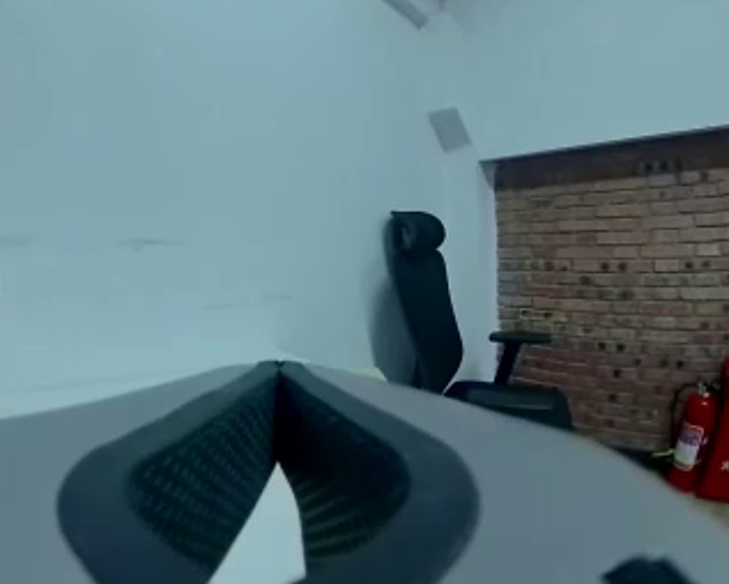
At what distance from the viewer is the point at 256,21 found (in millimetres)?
751

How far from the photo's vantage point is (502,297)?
1.868 m

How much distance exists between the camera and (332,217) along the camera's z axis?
3.545 ft

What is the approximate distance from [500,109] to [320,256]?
121.8 cm

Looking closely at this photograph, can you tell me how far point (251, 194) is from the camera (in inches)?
32.64

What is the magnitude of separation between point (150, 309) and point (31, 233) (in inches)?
11.47

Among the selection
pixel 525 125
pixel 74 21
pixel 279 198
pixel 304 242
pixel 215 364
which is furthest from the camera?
pixel 525 125

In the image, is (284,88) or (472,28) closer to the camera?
(284,88)

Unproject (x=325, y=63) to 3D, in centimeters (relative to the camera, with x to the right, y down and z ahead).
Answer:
(-10.2, -74.9, 98.3)

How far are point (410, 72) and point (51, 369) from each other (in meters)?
1.700

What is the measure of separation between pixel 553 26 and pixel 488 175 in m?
0.803

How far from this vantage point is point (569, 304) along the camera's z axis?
1674 mm

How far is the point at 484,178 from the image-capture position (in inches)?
67.36

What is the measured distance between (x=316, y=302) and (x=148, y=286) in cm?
51.5

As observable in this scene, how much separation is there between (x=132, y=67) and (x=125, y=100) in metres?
0.081

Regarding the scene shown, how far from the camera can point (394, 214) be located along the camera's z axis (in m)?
1.254

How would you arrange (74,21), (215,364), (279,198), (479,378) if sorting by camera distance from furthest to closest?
1. (479,378)
2. (279,198)
3. (215,364)
4. (74,21)

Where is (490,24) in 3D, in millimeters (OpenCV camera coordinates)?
(732, -1302, 1452)

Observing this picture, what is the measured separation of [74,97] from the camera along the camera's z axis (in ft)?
1.478

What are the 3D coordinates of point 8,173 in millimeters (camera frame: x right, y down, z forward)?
(-629, -171, 392)

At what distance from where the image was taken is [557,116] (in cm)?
141.1

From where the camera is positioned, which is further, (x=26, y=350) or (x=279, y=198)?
(x=279, y=198)
